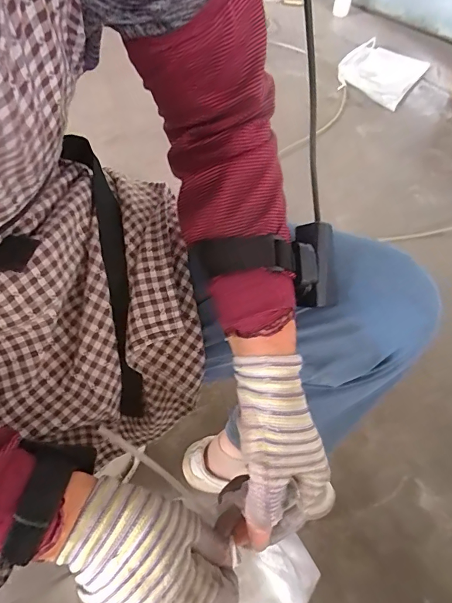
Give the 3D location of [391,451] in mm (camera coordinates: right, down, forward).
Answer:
(306, 276, 747)

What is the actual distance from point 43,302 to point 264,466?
20.0 centimetres

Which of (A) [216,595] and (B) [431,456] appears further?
(B) [431,456]

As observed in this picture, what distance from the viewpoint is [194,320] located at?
14.04 inches

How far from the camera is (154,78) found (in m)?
0.287

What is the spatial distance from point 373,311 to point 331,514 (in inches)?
19.62

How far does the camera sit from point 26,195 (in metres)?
0.240

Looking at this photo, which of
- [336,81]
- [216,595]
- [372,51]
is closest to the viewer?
[216,595]

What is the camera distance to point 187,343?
36.0 cm

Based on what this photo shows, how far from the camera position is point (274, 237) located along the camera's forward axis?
0.993 ft

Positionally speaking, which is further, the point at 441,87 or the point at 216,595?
the point at 441,87

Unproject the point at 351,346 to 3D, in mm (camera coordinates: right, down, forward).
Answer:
(111, 40, 360)

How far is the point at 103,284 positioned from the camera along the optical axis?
0.338 metres

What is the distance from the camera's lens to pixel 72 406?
0.333m

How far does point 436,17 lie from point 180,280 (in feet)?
7.229

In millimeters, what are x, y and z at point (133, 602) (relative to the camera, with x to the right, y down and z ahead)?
(-55, 179, 241)

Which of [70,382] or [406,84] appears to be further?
[406,84]

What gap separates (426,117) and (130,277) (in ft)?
5.191

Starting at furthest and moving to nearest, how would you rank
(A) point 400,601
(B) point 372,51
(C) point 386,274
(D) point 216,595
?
(B) point 372,51
(A) point 400,601
(C) point 386,274
(D) point 216,595

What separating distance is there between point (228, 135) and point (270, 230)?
0.074 m

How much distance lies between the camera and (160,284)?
34.6cm

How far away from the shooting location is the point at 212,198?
0.987ft

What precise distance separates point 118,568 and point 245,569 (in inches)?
4.42
